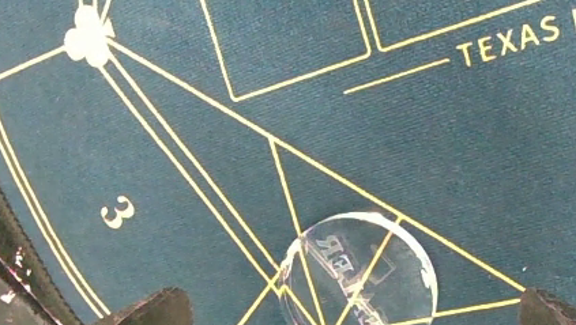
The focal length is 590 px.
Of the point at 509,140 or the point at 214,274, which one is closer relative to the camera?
the point at 509,140

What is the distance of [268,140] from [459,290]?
0.095 metres

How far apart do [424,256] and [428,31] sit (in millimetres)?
82

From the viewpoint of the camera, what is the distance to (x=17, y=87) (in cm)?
28.7

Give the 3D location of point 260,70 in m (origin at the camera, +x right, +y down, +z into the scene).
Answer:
(-0.009, -0.035, 0.237)

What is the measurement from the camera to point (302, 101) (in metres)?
0.232

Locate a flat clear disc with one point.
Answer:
(358,291)

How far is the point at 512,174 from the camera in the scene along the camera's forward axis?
201 mm

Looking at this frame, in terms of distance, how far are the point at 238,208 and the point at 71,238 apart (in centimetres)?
8.8

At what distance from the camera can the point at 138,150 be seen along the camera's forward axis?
26.4 cm

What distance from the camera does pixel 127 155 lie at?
267mm

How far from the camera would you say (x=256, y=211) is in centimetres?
24.6

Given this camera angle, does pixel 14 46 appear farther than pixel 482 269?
Yes

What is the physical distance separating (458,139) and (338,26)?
0.198 feet

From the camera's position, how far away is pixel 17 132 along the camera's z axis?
290mm

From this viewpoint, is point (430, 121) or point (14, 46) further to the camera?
point (14, 46)

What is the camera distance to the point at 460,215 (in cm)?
21.1

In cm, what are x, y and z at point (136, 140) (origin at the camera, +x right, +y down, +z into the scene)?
(-6.2, -0.8, 26.4)
